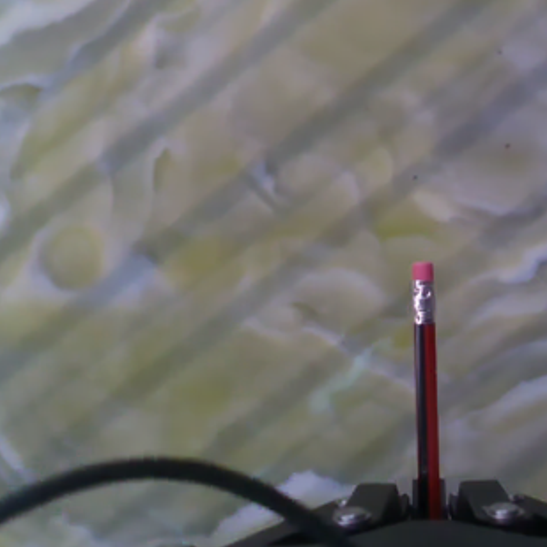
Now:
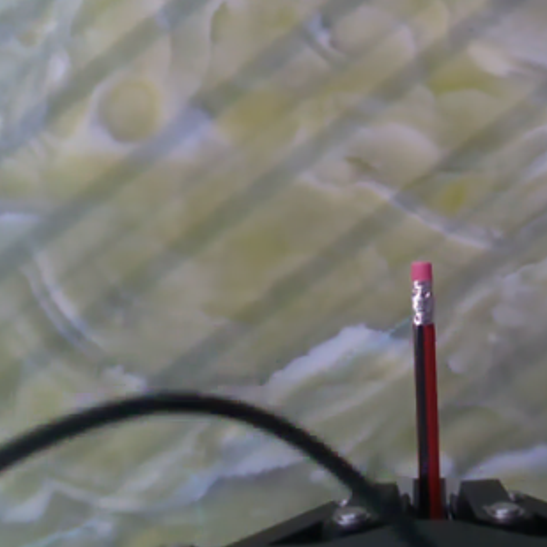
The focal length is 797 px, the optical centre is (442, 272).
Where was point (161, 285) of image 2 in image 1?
[106, 434]
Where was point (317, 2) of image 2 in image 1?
[261, 149]
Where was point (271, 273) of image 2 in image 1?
[217, 420]
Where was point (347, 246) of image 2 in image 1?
[294, 393]
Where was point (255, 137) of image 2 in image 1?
[200, 283]
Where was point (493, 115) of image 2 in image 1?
[438, 261]
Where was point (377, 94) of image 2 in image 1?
[323, 240]
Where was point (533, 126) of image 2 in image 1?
[478, 272]
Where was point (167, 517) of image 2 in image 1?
out of view
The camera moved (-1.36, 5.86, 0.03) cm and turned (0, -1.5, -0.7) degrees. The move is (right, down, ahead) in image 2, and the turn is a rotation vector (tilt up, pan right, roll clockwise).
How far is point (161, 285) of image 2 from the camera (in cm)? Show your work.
In image 1: (106, 434)
Lens distortion: small
With the camera's turn undone = (106, 434) rotated by (0, 1.5, 0.7) degrees = (128, 428)
Disparity in y = 428 - 285 = 143 px
Pixels from centre = 428 - 272 = 156 px
Depth = (focal length · move down - pixels from centre · move ahead) / disparity = (797 · 5.86 - 156 · 0.03) / 143 = (4670.42 - 4.68) / 143 = 4665.74 / 143 = 32.6 cm
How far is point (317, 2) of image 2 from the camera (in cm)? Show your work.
In image 1: (261, 149)
Lens distortion: small
With the camera's turn undone = (261, 149) rotated by (0, 1.5, 0.7) degrees = (284, 148)
Disparity in y = 148 - 2 = 146 px
Pixels from centre = 148 - 272 = -124 px
Depth = (focal length · move down - pixels from centre · move ahead) / disparity = (797 · 5.86 - (-124) · 0.03) / 146 = (4670.42 - (-3.72)) / 146 = 4674.14 / 146 = 32.0 cm
